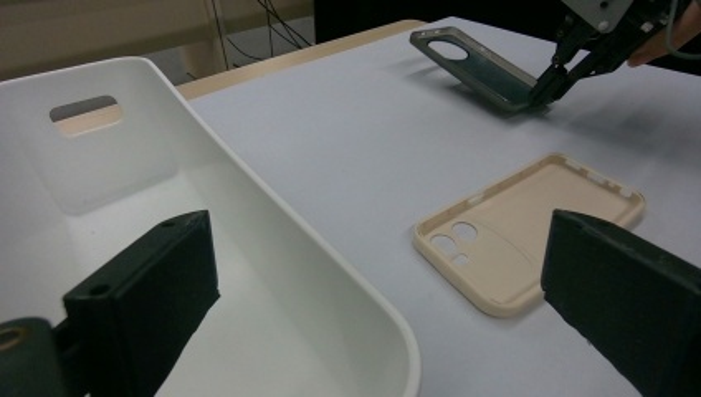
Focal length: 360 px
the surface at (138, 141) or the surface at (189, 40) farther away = The surface at (189, 40)
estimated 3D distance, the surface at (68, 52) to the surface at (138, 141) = 144.6 centimetres
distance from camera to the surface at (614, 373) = 18.1 centimetres
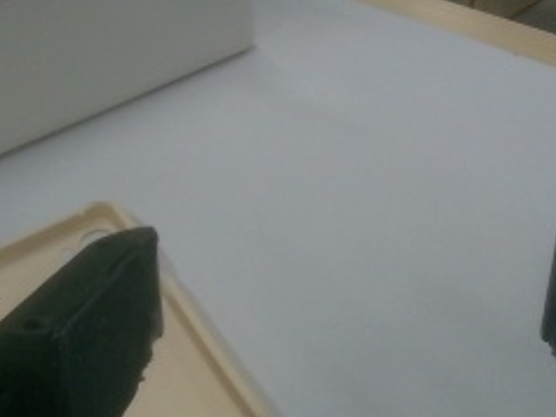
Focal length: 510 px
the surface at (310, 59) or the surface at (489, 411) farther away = The surface at (310, 59)
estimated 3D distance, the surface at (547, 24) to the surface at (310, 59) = 183.1 centimetres
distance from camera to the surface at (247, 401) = 19.5 centimetres
